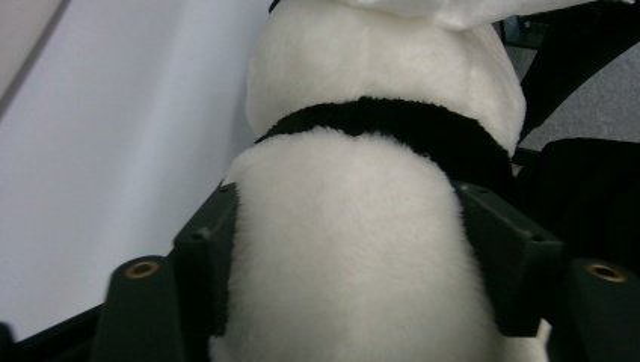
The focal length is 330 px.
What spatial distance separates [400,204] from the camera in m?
0.08

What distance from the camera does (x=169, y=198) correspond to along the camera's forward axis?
8.05 inches

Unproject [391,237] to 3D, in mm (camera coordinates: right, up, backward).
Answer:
(17, -14, -79)

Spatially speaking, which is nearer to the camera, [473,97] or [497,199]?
[497,199]

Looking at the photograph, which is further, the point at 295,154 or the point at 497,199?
the point at 295,154

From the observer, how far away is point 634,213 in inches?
10.22

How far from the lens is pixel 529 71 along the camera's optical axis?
397 mm

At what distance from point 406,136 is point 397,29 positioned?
5.3cm

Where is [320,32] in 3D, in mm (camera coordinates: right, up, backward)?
(0, 59, -130)

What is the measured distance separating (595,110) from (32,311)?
1.40 m

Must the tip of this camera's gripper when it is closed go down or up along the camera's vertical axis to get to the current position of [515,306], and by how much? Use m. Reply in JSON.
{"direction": "down", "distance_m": 0.020}

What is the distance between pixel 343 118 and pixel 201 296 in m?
0.07

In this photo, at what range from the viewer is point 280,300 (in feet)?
0.24

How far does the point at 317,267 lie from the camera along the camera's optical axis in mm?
75

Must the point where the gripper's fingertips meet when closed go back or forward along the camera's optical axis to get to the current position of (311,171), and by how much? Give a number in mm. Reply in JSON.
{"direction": "back", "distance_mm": 20}

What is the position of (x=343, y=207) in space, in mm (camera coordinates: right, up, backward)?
(6, -7, -82)

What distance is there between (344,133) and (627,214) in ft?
0.93

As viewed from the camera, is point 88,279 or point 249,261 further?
point 88,279

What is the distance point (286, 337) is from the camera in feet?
0.23

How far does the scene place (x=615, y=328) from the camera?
0.05m

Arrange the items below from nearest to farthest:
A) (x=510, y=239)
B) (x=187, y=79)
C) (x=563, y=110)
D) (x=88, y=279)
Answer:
(x=510, y=239), (x=88, y=279), (x=187, y=79), (x=563, y=110)

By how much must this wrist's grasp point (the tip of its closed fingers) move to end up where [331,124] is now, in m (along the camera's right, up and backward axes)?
(-0.006, 0.028, -0.004)

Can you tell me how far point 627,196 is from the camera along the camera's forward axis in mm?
273

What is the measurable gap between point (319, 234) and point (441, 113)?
2.64 inches

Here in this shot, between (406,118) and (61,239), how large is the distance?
20.7 cm

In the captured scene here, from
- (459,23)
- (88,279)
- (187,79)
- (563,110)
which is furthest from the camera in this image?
(563,110)

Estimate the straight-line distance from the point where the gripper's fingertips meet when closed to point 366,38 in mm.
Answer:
64
